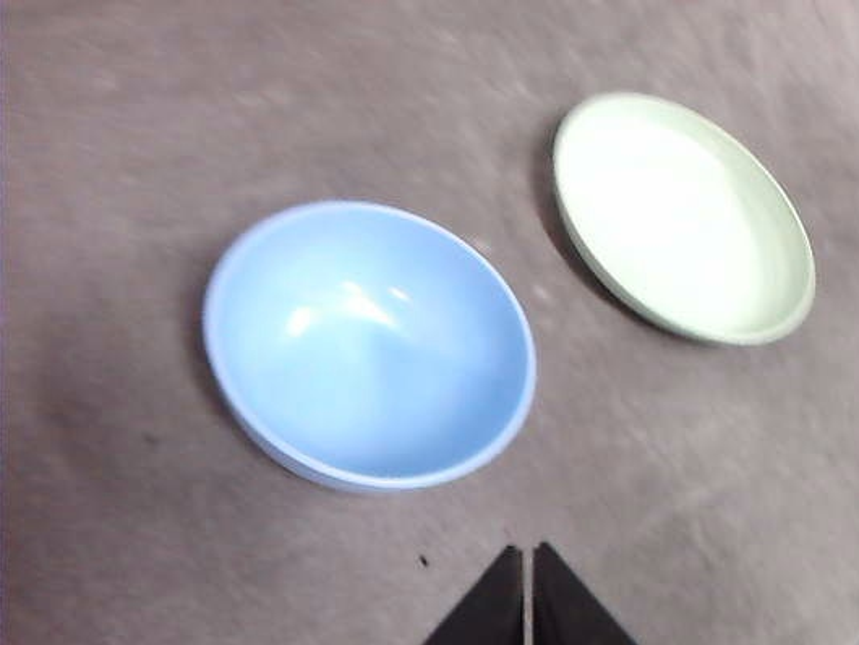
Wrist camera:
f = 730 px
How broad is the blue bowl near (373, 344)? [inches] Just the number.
5.5

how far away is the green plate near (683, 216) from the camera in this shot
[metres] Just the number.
0.517

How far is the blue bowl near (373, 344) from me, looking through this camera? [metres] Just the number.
0.353

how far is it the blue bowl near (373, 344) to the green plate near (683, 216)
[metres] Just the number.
0.265

